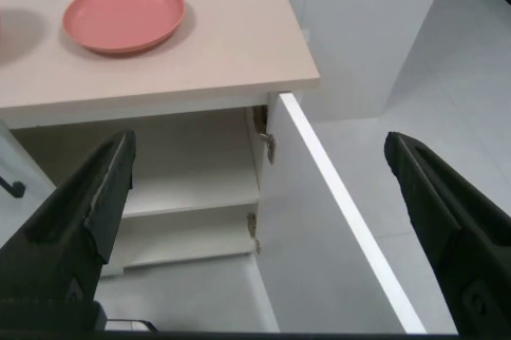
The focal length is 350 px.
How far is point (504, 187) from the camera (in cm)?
126.3
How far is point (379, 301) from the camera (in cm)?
31.6
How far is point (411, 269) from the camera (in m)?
1.09
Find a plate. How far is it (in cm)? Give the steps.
Pixel: (125, 16)
Edge pixels: (63, 17), (183, 17)
Apparent span = 183 - 63 = 120 px
Actual span ≈ 16.1 cm
Depth = focal length · actual span / apparent span = 350 · 16.1 / 120 = 47.0 cm
